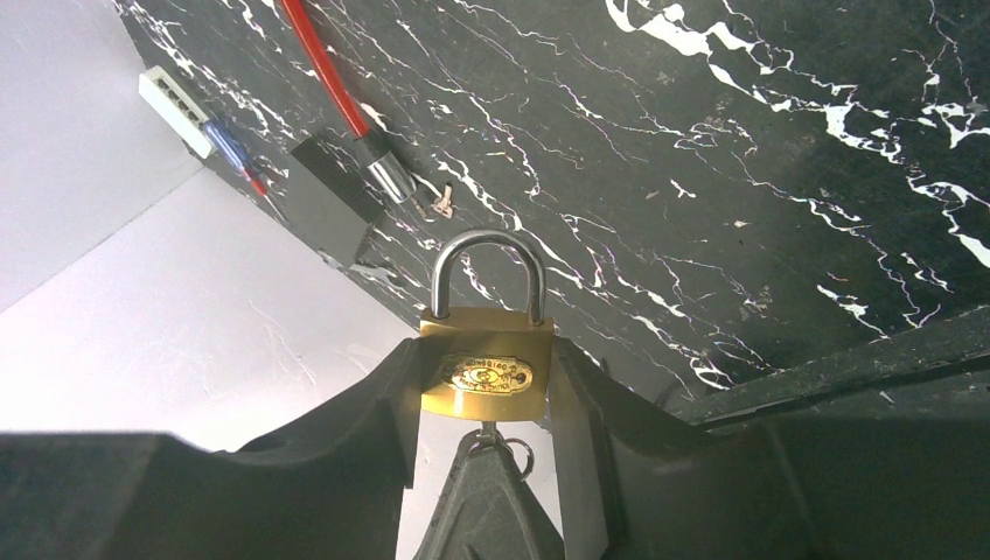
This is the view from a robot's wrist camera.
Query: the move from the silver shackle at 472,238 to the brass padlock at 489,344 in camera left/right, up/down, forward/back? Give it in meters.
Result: right: 0.004, down: 0.028, forward: 0.008
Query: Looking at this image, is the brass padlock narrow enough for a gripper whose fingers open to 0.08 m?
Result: Yes
